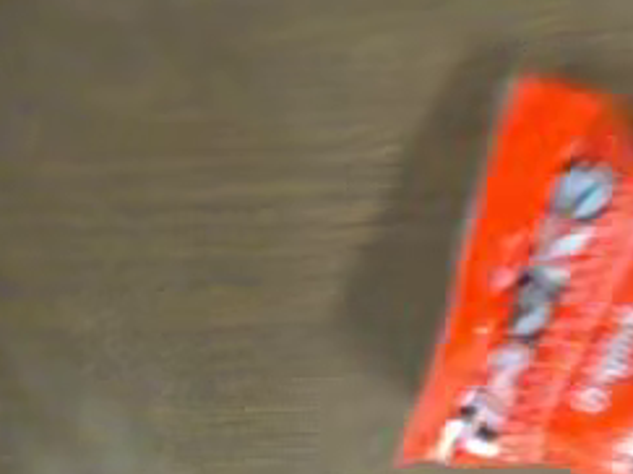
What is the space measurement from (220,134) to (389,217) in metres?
0.063

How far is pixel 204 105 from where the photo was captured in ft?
0.937

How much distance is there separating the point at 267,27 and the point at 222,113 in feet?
0.102

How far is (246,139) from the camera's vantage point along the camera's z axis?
0.282 m

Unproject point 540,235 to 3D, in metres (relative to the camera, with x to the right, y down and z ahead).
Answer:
(0.064, 0.000, 0.236)

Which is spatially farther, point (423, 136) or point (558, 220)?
point (423, 136)

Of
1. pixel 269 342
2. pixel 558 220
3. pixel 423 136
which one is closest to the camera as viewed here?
pixel 558 220

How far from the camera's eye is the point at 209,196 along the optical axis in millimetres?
288

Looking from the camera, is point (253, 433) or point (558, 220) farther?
point (253, 433)

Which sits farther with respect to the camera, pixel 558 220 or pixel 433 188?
pixel 433 188

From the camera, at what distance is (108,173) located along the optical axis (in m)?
0.299

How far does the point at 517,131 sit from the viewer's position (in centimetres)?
24.5

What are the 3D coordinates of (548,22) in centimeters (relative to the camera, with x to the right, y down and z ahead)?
(7.0, -6.4, 25.0)

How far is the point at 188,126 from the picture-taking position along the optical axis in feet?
0.945

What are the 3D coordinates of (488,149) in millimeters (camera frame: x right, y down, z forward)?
(53, -27, 258)

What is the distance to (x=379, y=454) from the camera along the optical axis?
27.5 centimetres

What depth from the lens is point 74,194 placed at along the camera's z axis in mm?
303

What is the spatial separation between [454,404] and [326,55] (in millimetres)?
116

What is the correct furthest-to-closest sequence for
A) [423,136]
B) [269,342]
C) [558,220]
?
[269,342] → [423,136] → [558,220]

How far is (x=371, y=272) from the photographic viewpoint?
0.892ft

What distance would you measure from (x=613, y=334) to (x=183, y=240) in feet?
0.473

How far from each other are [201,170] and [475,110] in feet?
0.304

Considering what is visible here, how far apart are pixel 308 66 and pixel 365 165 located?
3.6 centimetres
